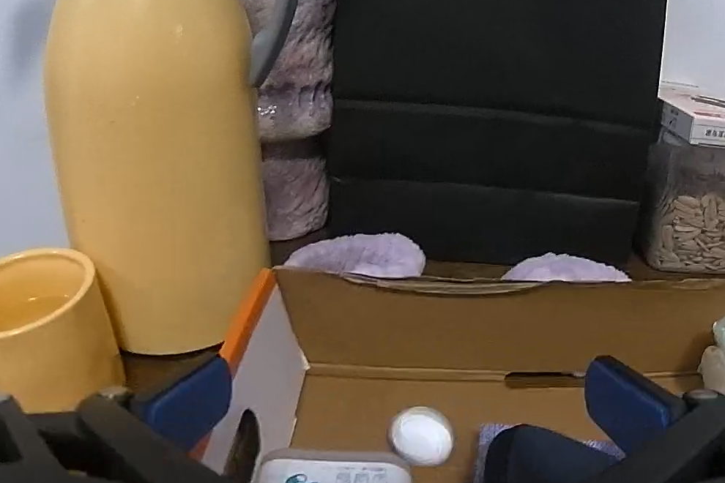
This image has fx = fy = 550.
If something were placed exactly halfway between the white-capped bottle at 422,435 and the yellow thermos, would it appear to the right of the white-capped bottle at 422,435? no
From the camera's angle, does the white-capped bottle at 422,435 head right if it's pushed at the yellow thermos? no
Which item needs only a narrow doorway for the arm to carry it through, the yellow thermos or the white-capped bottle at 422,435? the white-capped bottle
